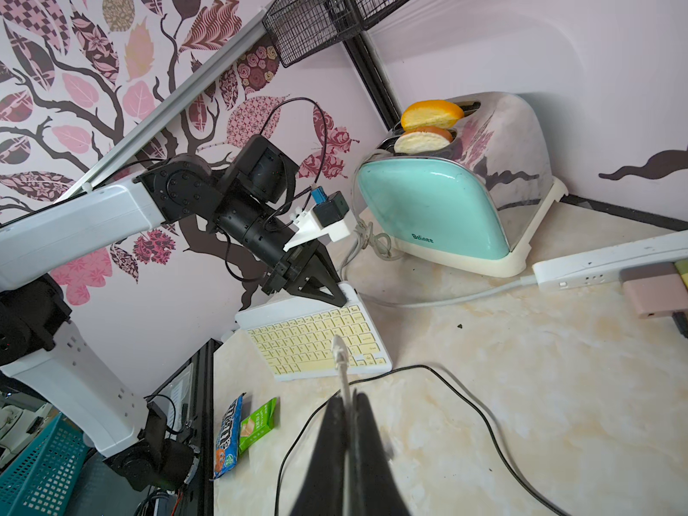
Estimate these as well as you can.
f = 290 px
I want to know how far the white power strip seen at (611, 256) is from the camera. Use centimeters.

The white power strip seen at (611, 256) sits about 32.4 centimeters away.

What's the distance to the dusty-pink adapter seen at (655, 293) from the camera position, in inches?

It's roughly 11.6 inches from the lens.

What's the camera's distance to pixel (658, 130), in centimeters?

The camera is 33.0 centimeters from pixel (658, 130).

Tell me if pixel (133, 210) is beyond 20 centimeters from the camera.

yes

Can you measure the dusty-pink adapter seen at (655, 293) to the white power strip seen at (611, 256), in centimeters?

About 4.8 centimeters.

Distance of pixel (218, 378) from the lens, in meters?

About 0.678 meters from the camera.

